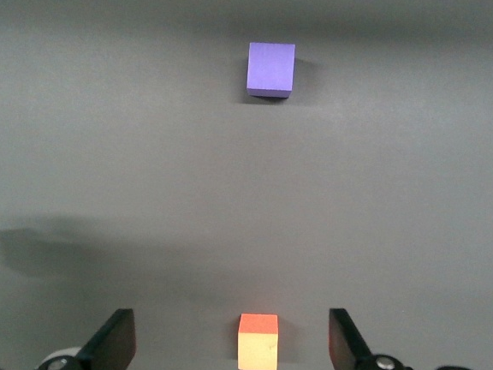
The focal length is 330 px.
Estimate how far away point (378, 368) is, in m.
0.10
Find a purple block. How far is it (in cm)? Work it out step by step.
Position in the image: (270, 74)
Edge pixels: (248, 68), (293, 71)
Size in the image = sqrt((293 - 248)^2 + (71 - 68)^2) = 45 px
Actual size: about 6.0 cm
Distance from the camera = focal length * actual size / size in the image = 330 * 6.0 / 45 = 44.0 cm
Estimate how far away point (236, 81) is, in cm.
50.5
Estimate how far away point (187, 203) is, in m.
0.54
